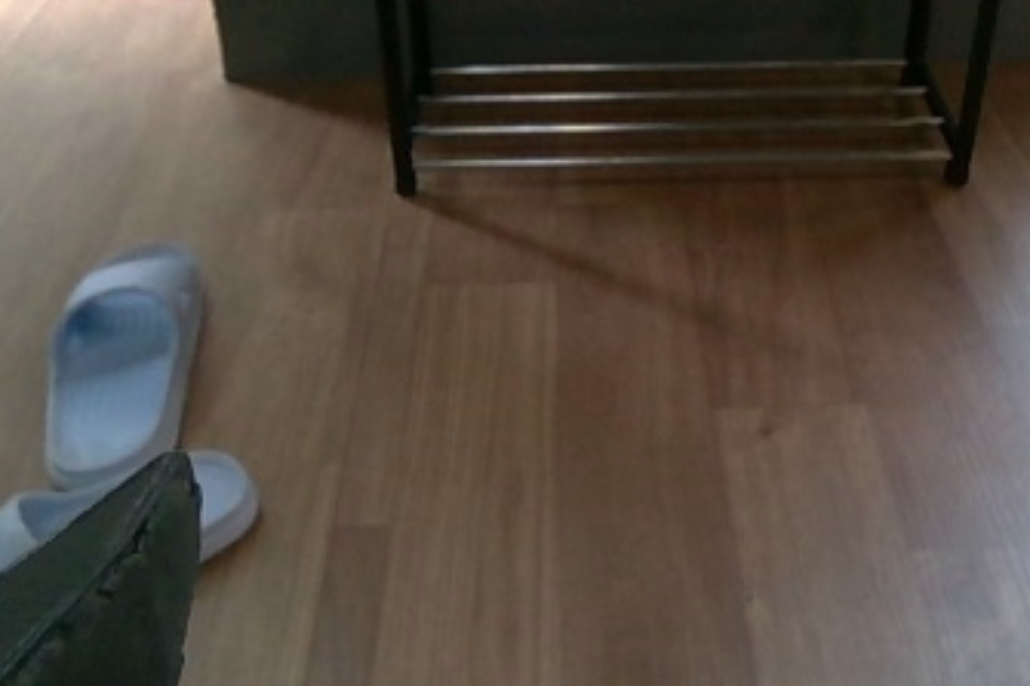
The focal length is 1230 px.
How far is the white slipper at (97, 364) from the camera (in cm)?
83.2
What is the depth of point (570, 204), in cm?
105.5
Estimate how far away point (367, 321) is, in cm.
91.9
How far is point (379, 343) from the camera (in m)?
0.899
